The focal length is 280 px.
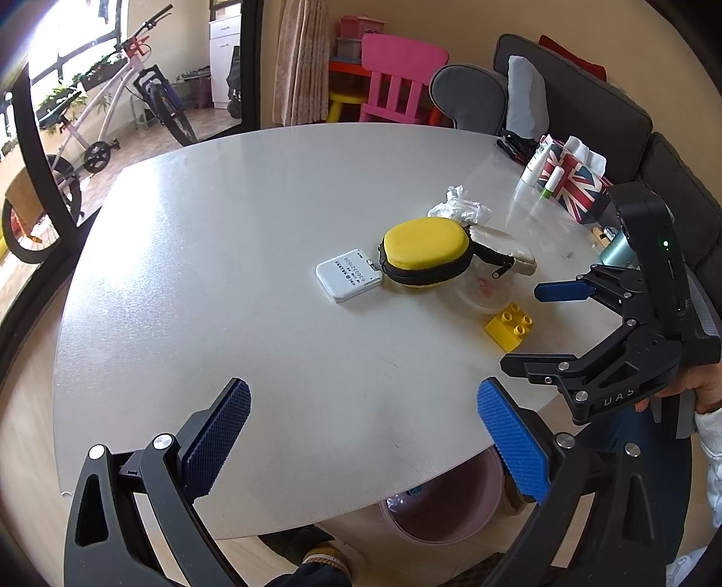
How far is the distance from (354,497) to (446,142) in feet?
1.874

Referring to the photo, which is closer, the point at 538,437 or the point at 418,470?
the point at 538,437

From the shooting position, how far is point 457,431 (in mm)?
174

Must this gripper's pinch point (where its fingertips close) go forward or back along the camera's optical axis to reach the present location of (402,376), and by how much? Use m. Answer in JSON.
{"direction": "forward", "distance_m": 0.063}

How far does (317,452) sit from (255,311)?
0.115 m

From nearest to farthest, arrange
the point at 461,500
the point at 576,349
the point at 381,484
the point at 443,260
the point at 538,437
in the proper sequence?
the point at 538,437, the point at 381,484, the point at 443,260, the point at 576,349, the point at 461,500

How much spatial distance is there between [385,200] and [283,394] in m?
0.239

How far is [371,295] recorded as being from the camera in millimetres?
229

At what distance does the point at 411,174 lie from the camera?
0.355 metres

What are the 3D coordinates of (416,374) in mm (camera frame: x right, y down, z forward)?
(37, 49, 196)

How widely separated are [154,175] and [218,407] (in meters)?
0.423

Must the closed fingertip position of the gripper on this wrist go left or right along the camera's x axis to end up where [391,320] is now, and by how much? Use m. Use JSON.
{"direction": "right", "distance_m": 0.021}

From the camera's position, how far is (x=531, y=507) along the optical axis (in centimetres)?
48.6

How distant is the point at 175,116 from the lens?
3.190 ft

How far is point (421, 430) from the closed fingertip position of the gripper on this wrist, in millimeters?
75

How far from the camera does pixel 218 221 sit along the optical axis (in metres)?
0.256

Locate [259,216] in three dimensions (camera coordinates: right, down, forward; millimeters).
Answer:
(-111, -94, 266)

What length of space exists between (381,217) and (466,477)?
0.498 meters

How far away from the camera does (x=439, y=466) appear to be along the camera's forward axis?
6.27 inches

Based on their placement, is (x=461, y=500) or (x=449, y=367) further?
(x=461, y=500)

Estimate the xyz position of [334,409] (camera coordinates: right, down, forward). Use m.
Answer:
(-0.020, 0.068, 0.174)

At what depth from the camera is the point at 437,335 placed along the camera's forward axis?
0.709 feet

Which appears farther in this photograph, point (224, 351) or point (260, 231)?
point (260, 231)

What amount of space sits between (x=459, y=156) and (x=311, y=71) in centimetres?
105.3

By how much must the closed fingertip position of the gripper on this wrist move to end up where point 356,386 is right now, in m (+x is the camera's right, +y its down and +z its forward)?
(-0.006, 0.020, 0.054)

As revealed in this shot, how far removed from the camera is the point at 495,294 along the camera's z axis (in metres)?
0.246

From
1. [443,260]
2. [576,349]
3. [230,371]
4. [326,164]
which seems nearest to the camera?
[230,371]
